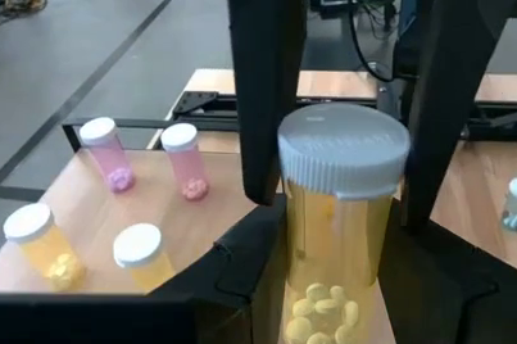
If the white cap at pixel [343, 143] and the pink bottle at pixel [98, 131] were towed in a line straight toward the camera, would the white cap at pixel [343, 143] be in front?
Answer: Yes
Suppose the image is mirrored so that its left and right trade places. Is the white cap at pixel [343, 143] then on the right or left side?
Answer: Left
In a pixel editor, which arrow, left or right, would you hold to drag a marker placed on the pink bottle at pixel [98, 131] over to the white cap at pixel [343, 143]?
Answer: Right
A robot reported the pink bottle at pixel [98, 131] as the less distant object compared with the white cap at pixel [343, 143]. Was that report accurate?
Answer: No
